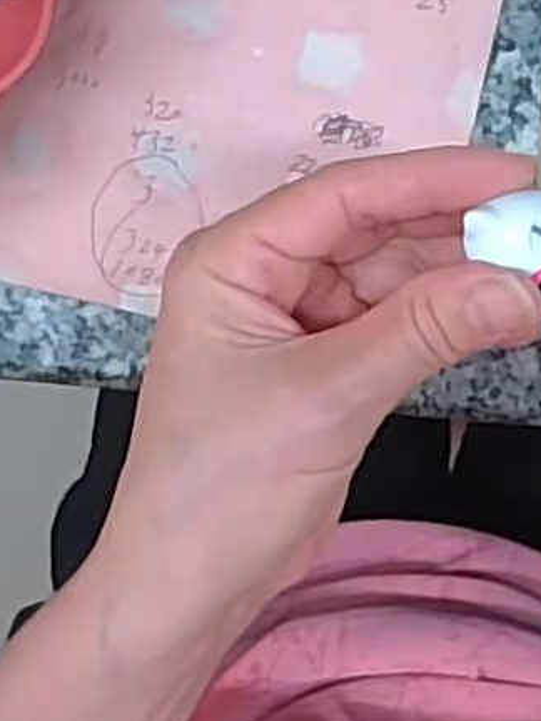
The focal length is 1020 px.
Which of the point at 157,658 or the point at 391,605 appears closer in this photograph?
the point at 157,658

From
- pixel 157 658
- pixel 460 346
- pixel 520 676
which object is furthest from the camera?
pixel 520 676

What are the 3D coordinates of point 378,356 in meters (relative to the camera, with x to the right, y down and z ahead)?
(0.023, -0.001, 0.217)

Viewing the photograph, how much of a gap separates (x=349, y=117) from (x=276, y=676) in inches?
7.76

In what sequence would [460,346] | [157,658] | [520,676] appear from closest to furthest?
[460,346], [157,658], [520,676]

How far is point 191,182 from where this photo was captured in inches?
11.36

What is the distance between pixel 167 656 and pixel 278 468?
57 millimetres

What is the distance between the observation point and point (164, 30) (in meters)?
0.280

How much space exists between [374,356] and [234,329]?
34 millimetres

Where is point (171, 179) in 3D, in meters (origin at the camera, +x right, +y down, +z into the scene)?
(-0.028, -0.053, 0.290)

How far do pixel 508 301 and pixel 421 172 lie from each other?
35 mm

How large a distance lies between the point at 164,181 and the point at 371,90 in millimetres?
65

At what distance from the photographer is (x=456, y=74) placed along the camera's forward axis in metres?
0.273

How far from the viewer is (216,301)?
232 millimetres

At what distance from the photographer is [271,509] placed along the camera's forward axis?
8.82 inches

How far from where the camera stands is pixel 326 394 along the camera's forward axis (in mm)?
216

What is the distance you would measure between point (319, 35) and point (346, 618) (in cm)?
20.3

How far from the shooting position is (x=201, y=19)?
0.279 meters

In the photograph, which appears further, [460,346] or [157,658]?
[157,658]

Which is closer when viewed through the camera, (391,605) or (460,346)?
(460,346)

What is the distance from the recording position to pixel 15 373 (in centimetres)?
31.0

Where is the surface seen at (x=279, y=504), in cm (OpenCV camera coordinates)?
(0.2, 3.0, 22.4)

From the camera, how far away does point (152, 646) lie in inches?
9.44
